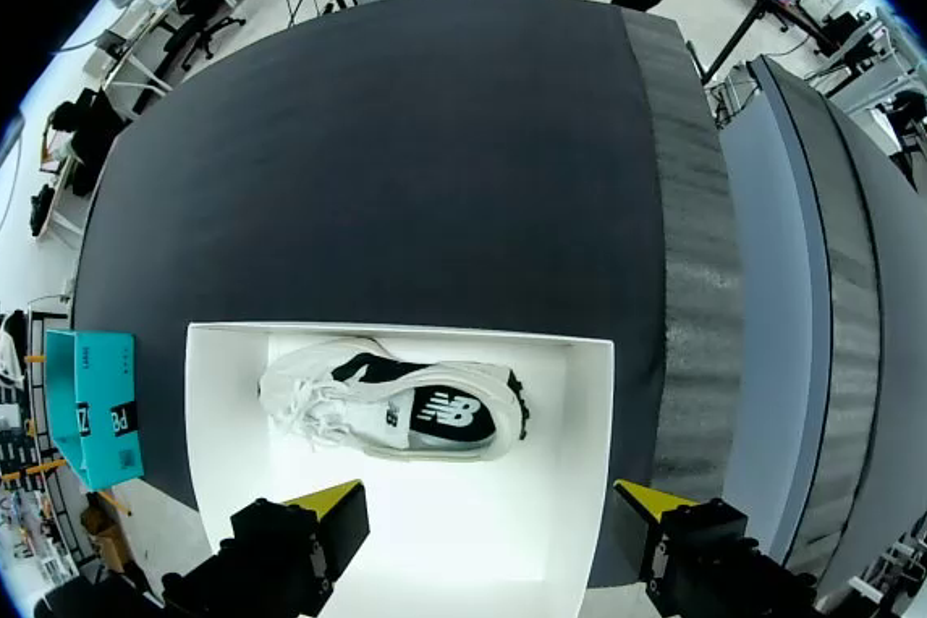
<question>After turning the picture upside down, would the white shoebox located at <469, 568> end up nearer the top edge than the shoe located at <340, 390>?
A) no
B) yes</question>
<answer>B</answer>
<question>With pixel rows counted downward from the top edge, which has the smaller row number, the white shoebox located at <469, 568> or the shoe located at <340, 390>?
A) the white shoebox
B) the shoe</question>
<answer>B</answer>
